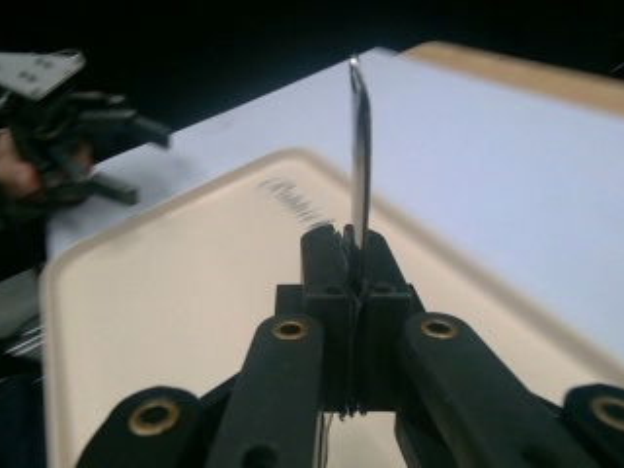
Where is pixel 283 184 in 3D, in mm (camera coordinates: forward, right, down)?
(404, -27, -47)

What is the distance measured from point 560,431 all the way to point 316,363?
3.1 centimetres

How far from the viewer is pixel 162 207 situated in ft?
1.317

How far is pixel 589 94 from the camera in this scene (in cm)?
44.9

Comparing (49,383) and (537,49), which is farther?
(537,49)

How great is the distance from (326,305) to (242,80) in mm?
910

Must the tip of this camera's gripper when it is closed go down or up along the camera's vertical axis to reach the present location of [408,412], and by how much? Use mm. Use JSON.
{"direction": "down", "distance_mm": 24}

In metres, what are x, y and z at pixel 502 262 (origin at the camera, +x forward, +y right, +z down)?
(0.283, 0.126, 0.019)

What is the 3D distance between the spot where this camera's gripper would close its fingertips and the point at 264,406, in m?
0.062

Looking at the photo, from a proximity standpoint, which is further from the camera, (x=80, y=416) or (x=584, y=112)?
(x=584, y=112)

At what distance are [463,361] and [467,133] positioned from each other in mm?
388

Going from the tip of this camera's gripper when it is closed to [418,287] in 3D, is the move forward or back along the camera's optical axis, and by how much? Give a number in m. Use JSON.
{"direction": "forward", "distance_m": 0.164}

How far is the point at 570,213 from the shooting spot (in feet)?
0.999

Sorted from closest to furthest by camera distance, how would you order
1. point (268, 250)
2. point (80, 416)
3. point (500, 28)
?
point (80, 416) → point (268, 250) → point (500, 28)

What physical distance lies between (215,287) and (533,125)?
323 millimetres

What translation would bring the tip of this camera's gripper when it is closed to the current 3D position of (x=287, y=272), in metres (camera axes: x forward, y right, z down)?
(0.201, -0.025, 0.022)

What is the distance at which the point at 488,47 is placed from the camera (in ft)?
4.351

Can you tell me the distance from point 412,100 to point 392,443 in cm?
38.7

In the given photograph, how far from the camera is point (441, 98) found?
18.71 inches

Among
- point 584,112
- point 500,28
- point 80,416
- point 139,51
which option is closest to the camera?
point 80,416

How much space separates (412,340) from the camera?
6.8 cm

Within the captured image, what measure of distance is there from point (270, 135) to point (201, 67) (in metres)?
0.440

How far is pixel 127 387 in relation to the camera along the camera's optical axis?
0.262 meters

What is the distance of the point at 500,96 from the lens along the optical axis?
0.453 m

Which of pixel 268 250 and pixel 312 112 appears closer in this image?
pixel 268 250

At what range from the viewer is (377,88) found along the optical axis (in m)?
0.533

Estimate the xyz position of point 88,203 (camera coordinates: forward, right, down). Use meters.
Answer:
(0.447, -0.239, -0.032)
